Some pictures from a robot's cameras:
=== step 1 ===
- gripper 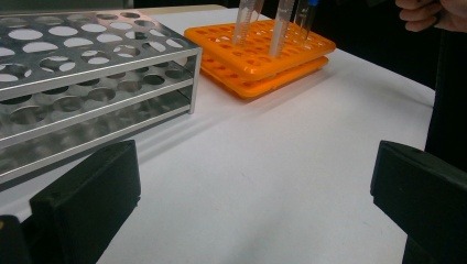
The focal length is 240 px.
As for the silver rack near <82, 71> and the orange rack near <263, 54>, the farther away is the orange rack.
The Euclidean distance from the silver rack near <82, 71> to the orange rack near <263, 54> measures 210mm.
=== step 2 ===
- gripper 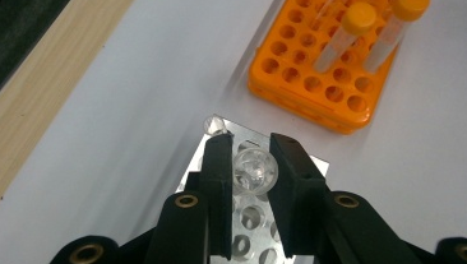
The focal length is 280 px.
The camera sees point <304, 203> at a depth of 77mm.
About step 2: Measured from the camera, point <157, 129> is 302mm away.
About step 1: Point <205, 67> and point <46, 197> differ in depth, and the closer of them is point <46, 197>.
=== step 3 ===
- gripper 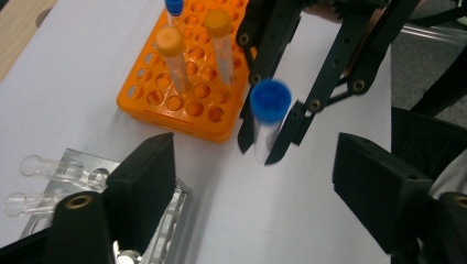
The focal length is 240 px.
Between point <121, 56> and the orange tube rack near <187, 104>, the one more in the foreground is the orange tube rack near <187, 104>.
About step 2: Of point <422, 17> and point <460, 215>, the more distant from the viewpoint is point <422, 17>.
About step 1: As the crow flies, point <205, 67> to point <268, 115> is 103mm.
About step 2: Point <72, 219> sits 269mm from the camera.
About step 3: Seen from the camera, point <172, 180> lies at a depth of 97mm.
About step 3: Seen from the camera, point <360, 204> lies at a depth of 83mm.
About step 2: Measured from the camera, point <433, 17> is 359mm away.
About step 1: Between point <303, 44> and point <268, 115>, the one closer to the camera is point <268, 115>.
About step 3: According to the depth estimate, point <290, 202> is 263mm from the camera.
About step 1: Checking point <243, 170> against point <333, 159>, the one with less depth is point <243, 170>.
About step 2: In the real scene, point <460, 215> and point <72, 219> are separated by 391mm, point to point.
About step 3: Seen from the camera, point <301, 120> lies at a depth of 132mm.
